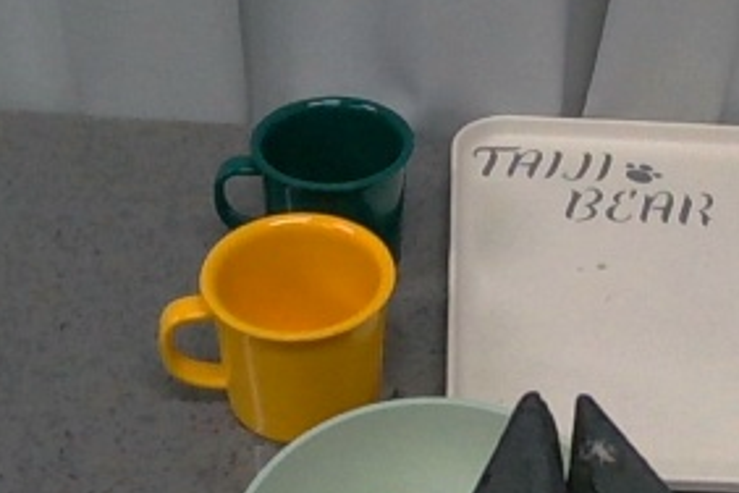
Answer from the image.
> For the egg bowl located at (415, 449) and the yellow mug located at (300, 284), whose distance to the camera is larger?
My answer is the yellow mug.
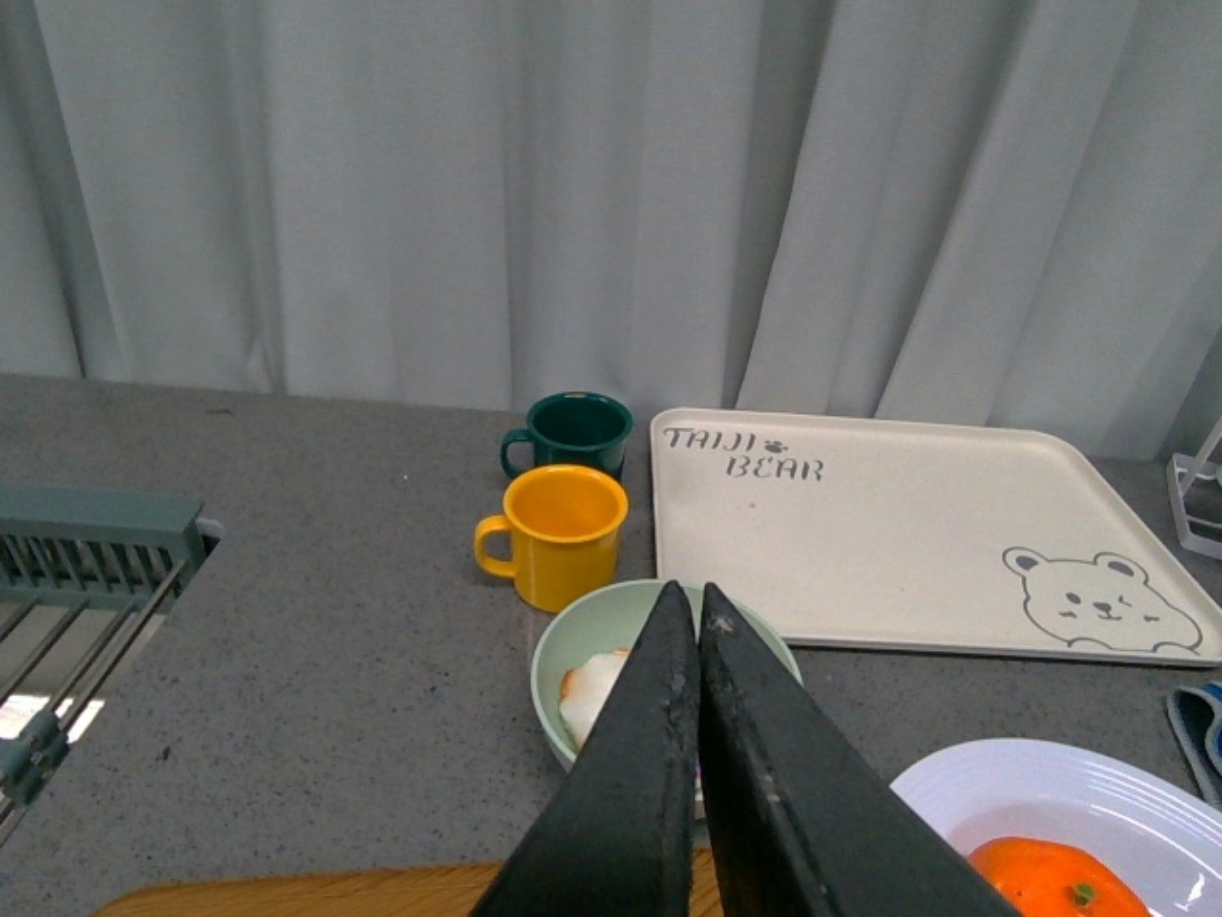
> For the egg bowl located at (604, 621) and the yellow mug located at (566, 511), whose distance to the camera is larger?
My answer is the yellow mug.
